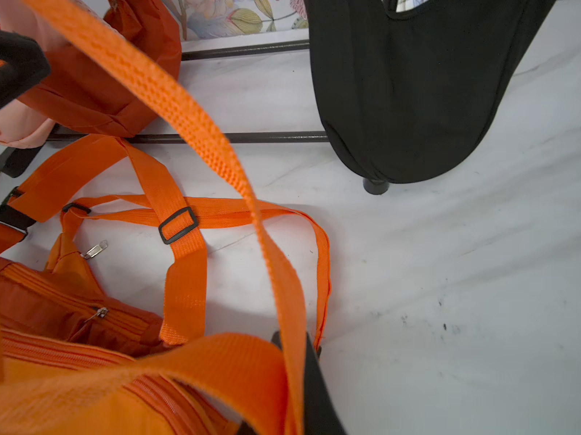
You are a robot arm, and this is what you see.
Check which of the point at (376, 406) and the point at (91, 315) is farther from the camera. Format: JSON
Answer: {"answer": "point at (91, 315)"}
Does the camera see the point at (317, 414) from a shorter distance than the point at (474, 223)? Format: JSON
Answer: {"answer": true}
I'm trying to figure out if the point at (564, 402) or the point at (138, 232) is closer to the camera. Which? Format: JSON
Answer: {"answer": "point at (564, 402)"}
Quick one: depth of the point at (557, 293)? [m] Format: JSON
Answer: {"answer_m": 0.21}
